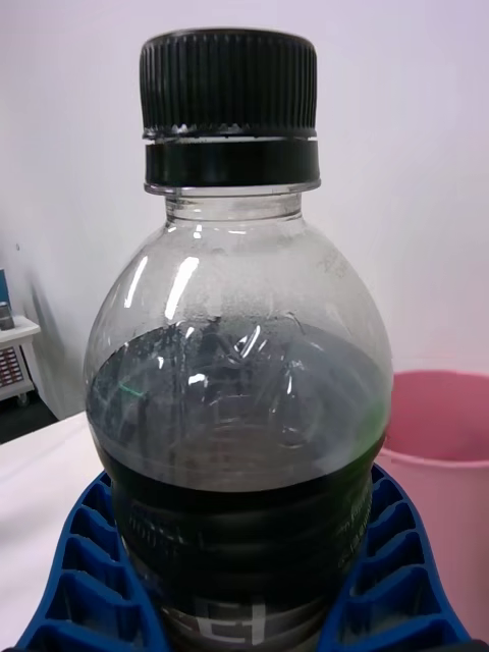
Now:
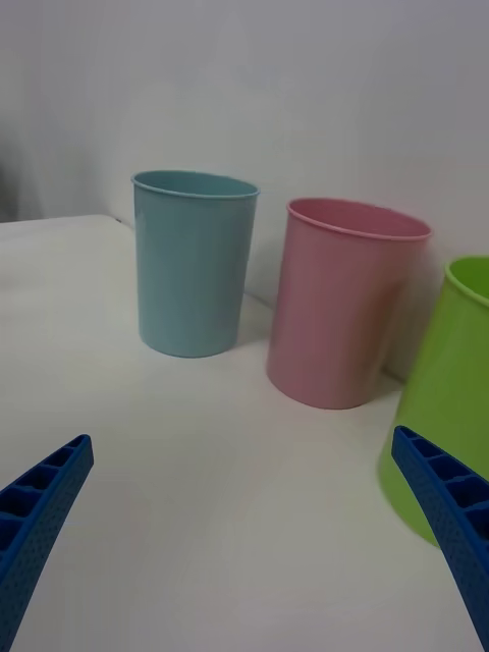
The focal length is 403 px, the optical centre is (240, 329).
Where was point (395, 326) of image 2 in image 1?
out of view
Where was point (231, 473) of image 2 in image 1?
out of view
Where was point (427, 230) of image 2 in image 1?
out of view
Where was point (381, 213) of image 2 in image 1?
[461, 383]
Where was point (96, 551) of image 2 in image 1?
out of view
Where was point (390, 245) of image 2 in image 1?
out of view
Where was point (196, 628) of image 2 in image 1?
out of view
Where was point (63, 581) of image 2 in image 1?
out of view
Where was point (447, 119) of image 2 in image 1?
out of view
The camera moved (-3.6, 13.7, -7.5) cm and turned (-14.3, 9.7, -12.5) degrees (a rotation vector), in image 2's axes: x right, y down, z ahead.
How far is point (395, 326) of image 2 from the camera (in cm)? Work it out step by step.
Same point in image 1: out of view, so can't triangulate
Depth ≈ 46.4 cm
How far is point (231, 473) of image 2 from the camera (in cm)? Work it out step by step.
Same point in image 1: out of view, so can't triangulate
Depth ≈ 38.8 cm
